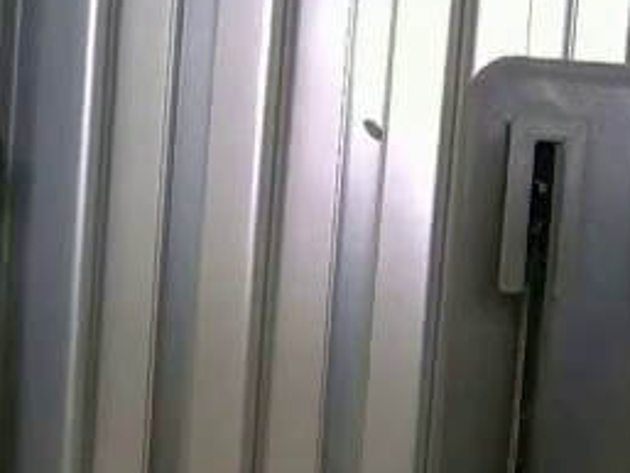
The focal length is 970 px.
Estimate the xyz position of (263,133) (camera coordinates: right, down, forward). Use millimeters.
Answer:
(-11, -23, 226)

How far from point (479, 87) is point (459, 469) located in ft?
0.279

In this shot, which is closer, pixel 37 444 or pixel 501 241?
pixel 501 241

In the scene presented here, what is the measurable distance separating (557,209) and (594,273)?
1.15 inches

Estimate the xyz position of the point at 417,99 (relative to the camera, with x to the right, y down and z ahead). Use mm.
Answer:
(24, -31, 220)

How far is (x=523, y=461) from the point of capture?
0.680 ft

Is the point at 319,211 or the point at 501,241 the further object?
the point at 319,211

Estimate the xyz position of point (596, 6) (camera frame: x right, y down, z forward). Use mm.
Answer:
(64, -52, 213)

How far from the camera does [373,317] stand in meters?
0.222

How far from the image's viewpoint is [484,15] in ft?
0.713

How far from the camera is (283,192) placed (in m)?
0.226

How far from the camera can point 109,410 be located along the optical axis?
232mm

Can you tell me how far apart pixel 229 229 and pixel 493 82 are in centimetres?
6.9

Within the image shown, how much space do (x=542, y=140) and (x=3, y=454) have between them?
0.145 metres

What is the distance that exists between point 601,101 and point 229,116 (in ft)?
0.276

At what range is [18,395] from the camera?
23.5 cm

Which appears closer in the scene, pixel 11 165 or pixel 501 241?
pixel 501 241

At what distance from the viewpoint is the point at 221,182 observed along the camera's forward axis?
0.227m

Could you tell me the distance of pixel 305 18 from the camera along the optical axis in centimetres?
22.5

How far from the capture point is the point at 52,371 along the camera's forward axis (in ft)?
0.766

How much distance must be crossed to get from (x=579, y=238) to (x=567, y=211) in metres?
0.023
